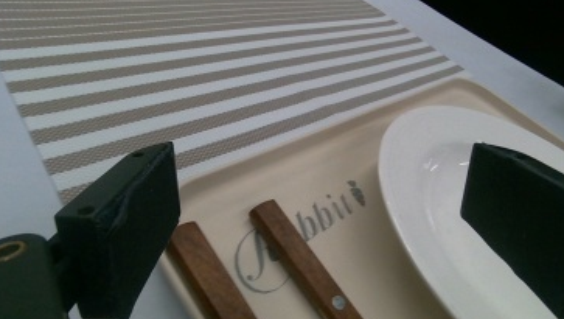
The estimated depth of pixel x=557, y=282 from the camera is 7 centimetres.
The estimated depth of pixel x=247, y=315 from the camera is 14 centimetres.
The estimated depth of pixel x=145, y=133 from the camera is 21 centimetres.
